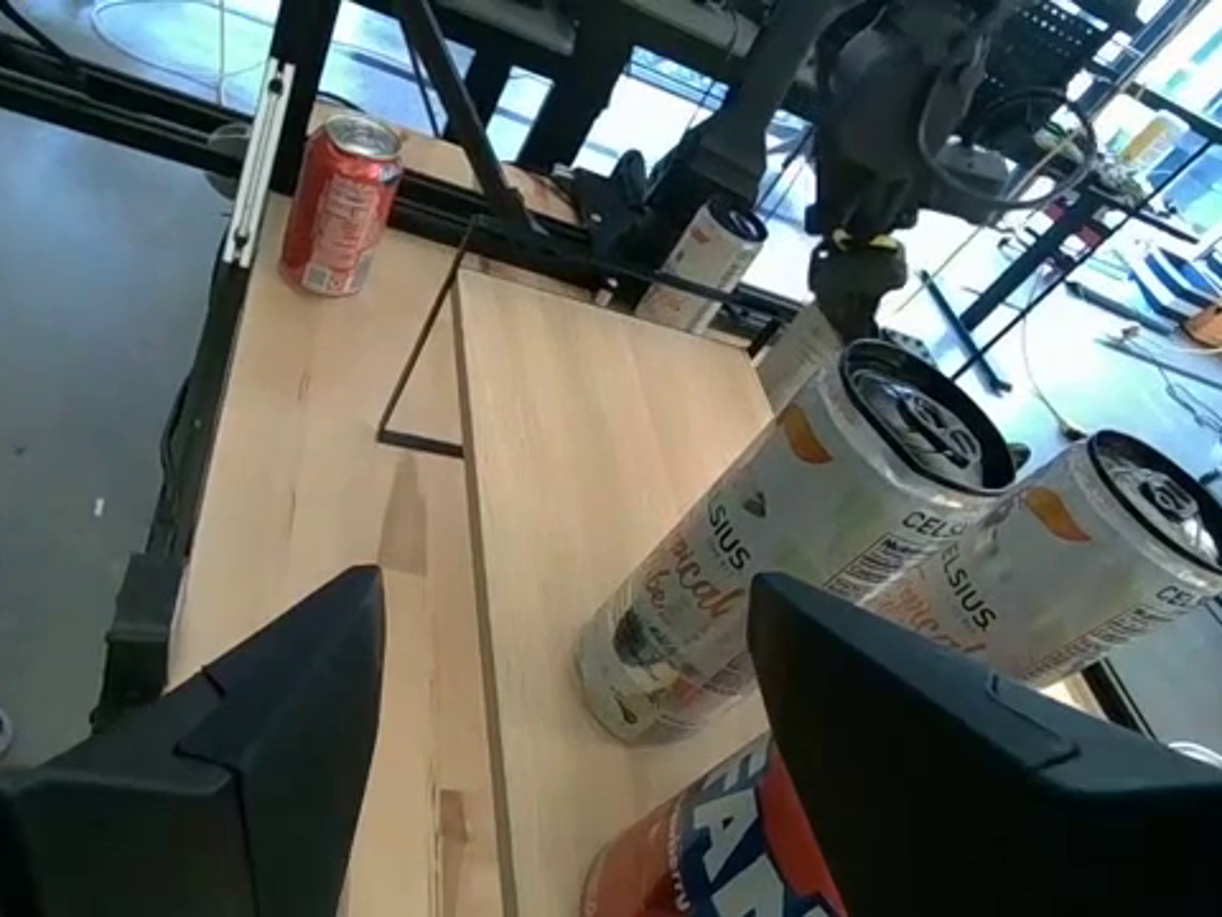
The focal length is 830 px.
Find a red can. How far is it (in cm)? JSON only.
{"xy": [352, 169], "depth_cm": 54.4}
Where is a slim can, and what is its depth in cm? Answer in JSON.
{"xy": [871, 469], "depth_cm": 20.2}
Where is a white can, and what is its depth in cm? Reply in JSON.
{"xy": [719, 243], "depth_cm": 64.4}
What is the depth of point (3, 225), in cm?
172.3
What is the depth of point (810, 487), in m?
0.214
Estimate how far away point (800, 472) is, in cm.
21.7
